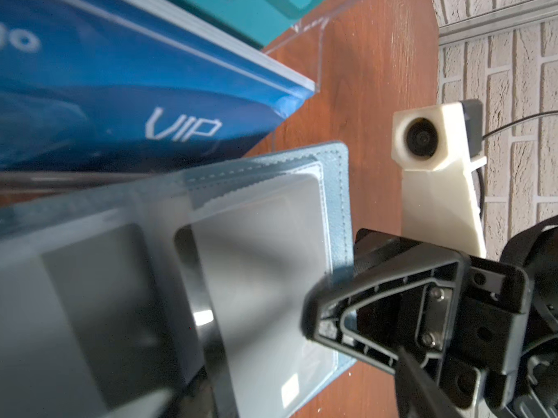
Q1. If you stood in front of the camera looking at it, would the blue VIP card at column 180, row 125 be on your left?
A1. no

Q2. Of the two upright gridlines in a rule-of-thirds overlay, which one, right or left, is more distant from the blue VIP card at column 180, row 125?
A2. right

